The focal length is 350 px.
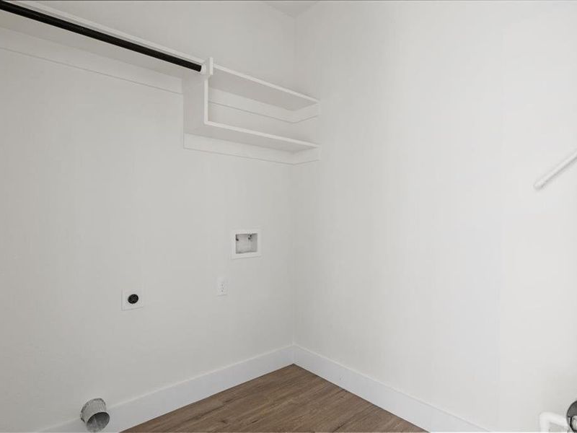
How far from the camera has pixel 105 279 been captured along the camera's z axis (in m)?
1.63

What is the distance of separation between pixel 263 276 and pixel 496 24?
1757 mm

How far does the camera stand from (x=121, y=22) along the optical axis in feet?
5.47

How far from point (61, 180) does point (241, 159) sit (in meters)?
0.97

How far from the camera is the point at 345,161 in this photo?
82.5 inches

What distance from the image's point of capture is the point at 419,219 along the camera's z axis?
5.71ft

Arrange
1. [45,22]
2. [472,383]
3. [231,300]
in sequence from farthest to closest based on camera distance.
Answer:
[231,300] > [472,383] > [45,22]

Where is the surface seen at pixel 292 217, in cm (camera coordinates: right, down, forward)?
(3, 1, 245)

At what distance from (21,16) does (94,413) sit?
1.60 metres

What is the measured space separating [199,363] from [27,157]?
52.0 inches

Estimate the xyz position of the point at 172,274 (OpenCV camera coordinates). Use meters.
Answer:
(-0.61, 0.31, 1.85)

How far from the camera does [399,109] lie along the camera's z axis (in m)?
1.82

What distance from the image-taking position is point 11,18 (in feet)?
4.24

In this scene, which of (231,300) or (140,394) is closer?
(140,394)

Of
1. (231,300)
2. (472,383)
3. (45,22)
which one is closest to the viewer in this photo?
(45,22)

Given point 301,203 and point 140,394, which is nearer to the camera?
point 140,394

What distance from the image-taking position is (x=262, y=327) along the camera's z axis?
226cm

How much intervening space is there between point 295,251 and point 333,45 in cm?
135

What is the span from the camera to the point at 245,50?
2.16m

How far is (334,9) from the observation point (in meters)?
2.18

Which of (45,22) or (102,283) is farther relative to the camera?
(102,283)

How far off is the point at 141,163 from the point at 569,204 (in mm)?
1822

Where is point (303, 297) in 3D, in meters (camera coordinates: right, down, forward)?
(0.10, 0.55, 2.38)
